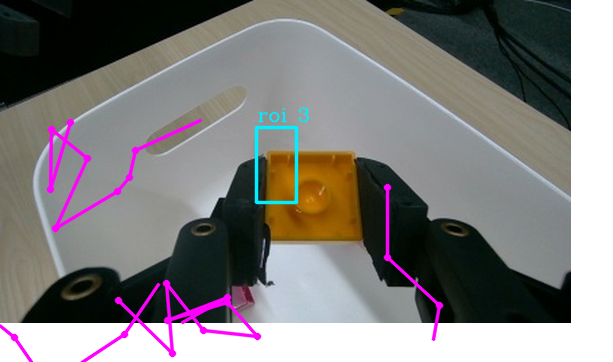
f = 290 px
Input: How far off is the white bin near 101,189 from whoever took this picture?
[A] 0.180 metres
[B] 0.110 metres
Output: A
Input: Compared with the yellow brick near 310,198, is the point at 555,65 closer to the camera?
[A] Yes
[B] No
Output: B
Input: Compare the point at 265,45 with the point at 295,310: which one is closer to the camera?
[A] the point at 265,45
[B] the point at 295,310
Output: A
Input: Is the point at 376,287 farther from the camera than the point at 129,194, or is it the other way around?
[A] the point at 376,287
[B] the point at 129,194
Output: A
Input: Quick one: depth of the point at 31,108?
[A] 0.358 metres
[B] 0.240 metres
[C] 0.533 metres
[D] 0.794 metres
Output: A
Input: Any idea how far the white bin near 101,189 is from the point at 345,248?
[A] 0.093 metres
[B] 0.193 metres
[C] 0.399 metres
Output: B
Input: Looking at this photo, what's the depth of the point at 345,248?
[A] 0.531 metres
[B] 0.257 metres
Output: B
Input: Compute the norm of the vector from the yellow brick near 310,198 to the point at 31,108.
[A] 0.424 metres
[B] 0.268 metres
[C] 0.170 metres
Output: A
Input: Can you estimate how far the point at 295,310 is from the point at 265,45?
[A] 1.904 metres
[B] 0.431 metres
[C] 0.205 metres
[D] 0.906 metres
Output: C
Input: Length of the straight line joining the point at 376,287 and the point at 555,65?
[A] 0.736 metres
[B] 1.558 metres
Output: B
